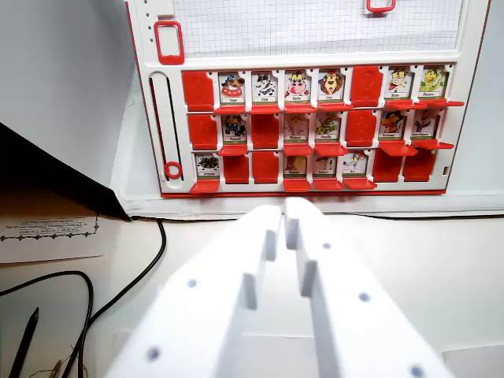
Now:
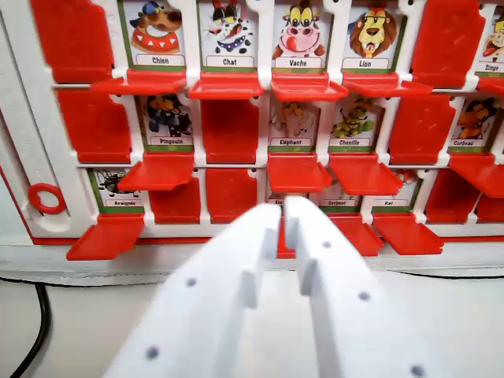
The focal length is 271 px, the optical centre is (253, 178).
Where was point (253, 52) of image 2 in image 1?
[276, 94]
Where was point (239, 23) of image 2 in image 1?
[269, 82]
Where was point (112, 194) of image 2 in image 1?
[203, 168]
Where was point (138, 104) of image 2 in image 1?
[222, 120]
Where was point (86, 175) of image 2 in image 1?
[193, 157]
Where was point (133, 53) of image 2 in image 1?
[221, 97]
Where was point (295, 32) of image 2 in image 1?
[294, 85]
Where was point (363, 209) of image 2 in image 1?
[337, 174]
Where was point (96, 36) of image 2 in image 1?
[208, 91]
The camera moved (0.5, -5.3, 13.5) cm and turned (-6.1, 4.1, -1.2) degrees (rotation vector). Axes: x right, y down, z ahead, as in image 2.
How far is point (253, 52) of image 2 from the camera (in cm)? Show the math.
Match in image 1: (276, 94)
Lens distortion: small
With the camera's turn undone = (276, 94) rotated by (6.1, -4.1, 1.2) degrees = (259, 62)
Shift in y = 62 − 52 = 10 px
Pixels from centre = 62 − 178 = -116 px
Depth = (focal length × move down − pixels from centre × move ahead) / shift = (271 × (-5.3) − (-116) × 13.5) / 10 = (-1436.3 − (-1566)) / 10 = 129.7 / 10 = 13.0 cm
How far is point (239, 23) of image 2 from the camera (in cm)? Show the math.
Match in image 1: (269, 82)
Lens distortion: small
With the camera's turn undone = (269, 82) rotated by (6.1, -4.1, 1.2) degrees = (252, 49)
Shift in y = 49 − 23 = 26 px
Pixels from centre = 49 − 178 = -129 px
Depth = (focal length × move down − pixels from centre × move ahead) / shift = (271 × (-5.3) − (-129) × 13.5) / 26 = (-1436.3 − (-1741.5)) / 26 = 305.2 / 26 = 11.7 cm
